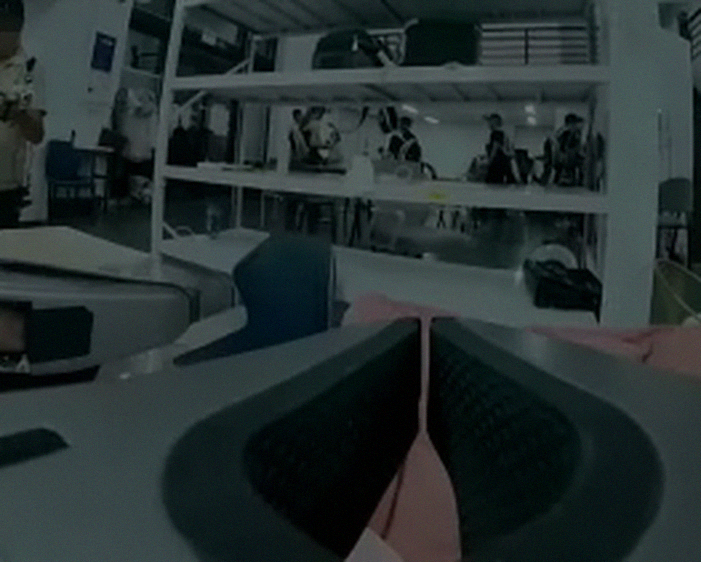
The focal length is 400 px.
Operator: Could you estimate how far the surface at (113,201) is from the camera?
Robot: Approximately 4.90 meters.
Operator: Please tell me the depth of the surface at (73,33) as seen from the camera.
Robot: I'd estimate 3.80 meters.
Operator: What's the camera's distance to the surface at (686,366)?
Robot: About 0.49 meters from the camera.
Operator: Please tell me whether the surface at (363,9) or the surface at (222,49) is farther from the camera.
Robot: I think the surface at (222,49).
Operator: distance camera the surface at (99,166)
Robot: Around 4.59 meters.
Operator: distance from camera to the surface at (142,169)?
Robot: 5.11 meters or so.
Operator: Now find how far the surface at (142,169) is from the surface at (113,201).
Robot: They're about 0.57 meters apart.
